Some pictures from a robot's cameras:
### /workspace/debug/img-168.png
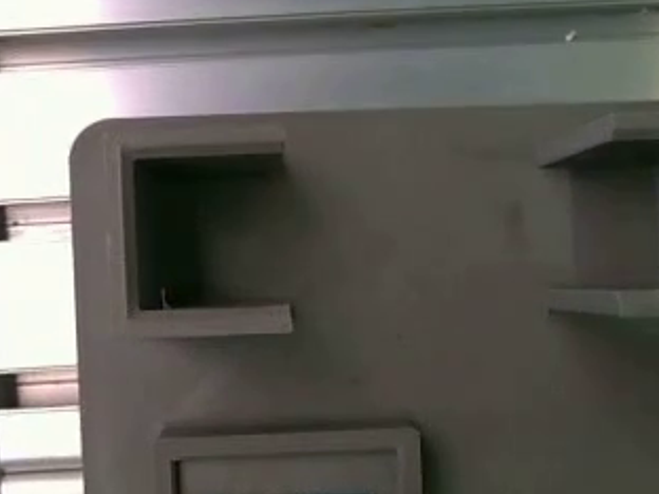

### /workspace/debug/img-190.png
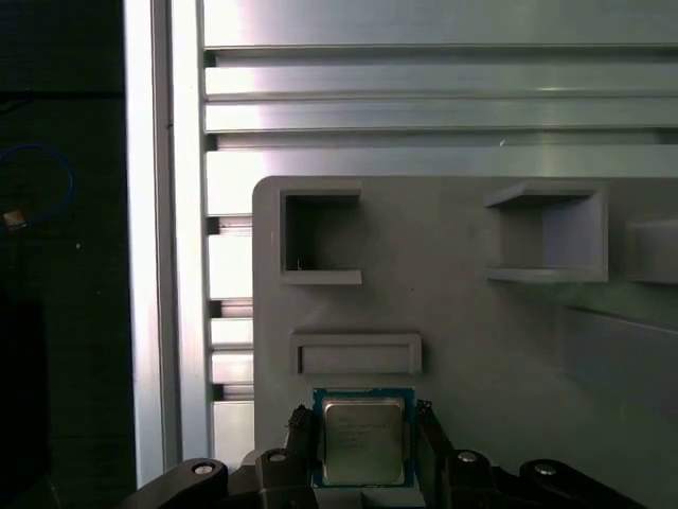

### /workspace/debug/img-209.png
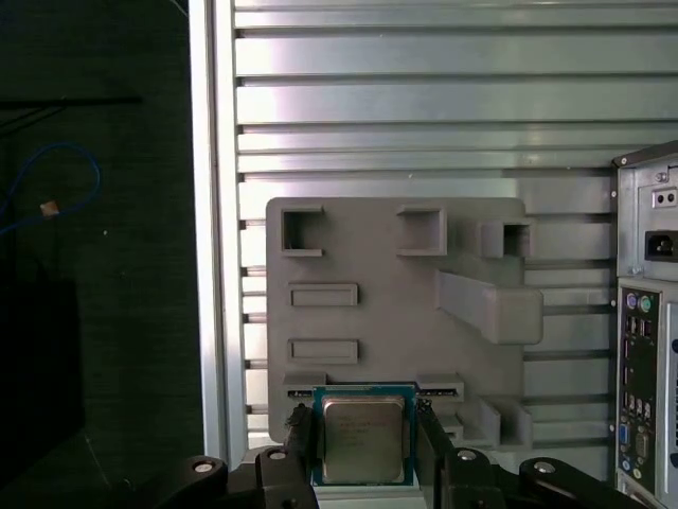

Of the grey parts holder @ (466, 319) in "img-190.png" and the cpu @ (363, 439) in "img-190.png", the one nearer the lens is the cpu.
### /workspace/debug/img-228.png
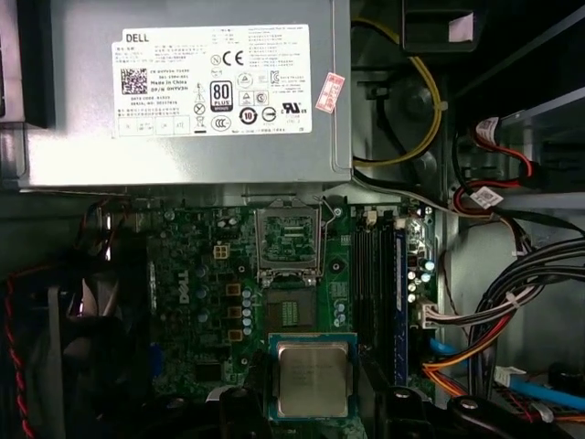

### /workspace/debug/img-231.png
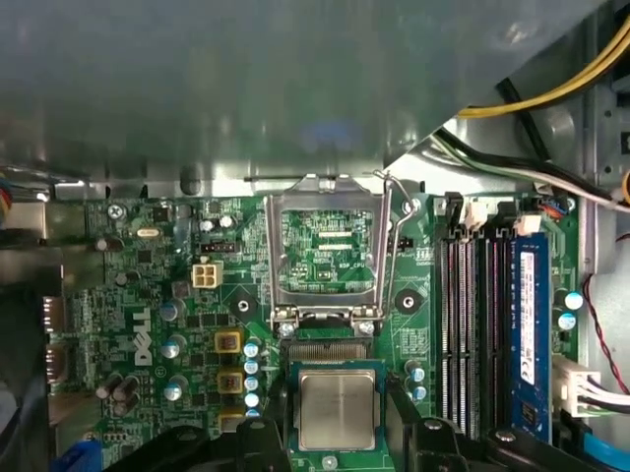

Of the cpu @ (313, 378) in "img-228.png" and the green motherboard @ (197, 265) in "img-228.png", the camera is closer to the cpu.
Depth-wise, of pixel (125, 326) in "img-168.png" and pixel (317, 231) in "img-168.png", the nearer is pixel (125, 326) in "img-168.png".
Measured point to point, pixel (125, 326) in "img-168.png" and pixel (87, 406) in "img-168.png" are 5 centimetres apart.
